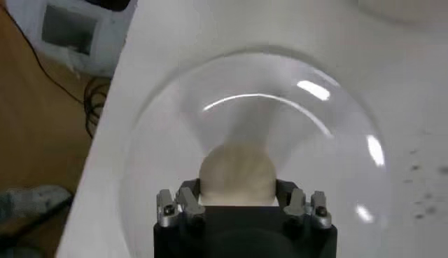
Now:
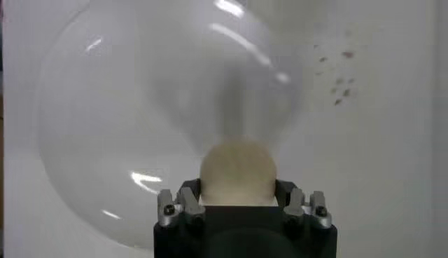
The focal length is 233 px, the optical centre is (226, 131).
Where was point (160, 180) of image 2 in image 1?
hidden
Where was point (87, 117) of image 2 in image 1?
[167, 160]
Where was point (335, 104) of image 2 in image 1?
[415, 217]
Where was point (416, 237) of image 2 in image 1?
out of view
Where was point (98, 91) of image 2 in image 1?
[186, 138]
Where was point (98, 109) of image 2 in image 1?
[180, 155]
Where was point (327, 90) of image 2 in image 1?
[411, 200]
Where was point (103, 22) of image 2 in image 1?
[214, 77]
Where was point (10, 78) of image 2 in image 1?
[112, 103]
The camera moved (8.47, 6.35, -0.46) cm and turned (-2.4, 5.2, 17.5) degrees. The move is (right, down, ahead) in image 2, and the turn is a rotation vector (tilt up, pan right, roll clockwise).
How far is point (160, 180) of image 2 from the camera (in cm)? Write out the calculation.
In image 1: hidden, so can't triangulate
Depth by eye: about 29.7 cm
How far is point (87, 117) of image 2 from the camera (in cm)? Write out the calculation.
In image 1: (167, 160)
Lens distortion: small
Corrected for the turn = (167, 160) rotated by (2.4, -5.2, -17.5) degrees = (155, 171)
Parallax in x = 155 - 87 = 68 px
Pixels from centre = 155 - 226 = -71 px
Depth = (focal length * move right - pixels from centre * move ahead) / parallax = (233 * 8.47 - (-71) * (-0.46)) / 68 = (1973.51 - 32.66) / 68 = 1940.85 / 68 = 28.5 cm
